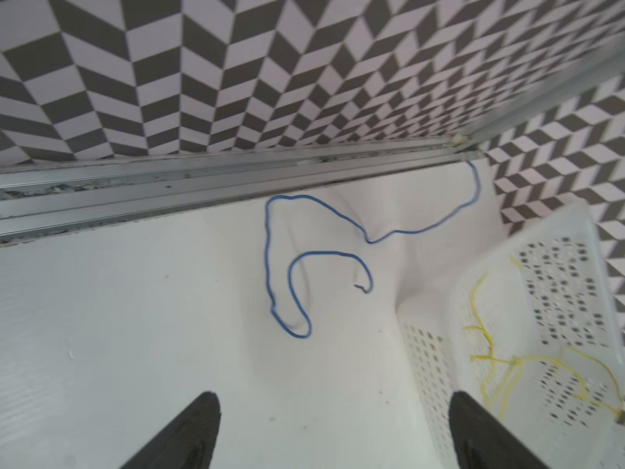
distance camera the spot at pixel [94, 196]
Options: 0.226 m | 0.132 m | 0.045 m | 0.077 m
0.226 m
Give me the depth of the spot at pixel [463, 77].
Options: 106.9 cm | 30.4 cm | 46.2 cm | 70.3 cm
30.4 cm
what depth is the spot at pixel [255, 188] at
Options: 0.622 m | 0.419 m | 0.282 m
0.282 m
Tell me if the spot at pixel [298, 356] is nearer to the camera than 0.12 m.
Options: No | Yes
No
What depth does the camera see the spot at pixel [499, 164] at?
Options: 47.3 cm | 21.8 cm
47.3 cm
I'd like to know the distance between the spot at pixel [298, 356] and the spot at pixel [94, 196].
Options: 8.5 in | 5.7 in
8.5 in
